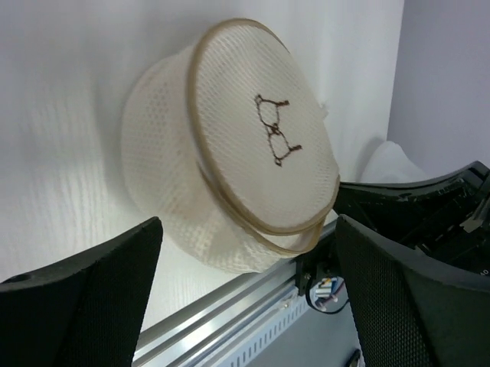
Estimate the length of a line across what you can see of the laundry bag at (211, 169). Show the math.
Physical size: about 17.9 cm
Edge pixels: (144, 212), (318, 103)
Size in pixels = sqrt((318 - 144)^2 + (212 - 103)^2) = 205 px
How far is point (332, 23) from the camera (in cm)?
39.5
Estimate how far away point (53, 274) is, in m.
0.079
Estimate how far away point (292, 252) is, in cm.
21.7
